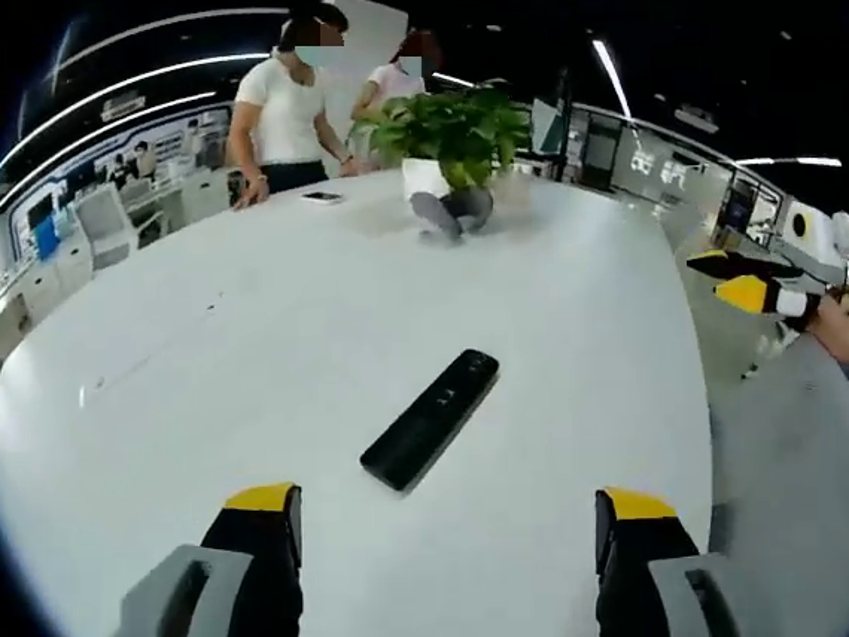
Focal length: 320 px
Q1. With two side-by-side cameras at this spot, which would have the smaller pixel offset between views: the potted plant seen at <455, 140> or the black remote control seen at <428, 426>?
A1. the potted plant

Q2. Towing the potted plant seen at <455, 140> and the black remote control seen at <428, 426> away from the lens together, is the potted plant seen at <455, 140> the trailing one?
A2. no

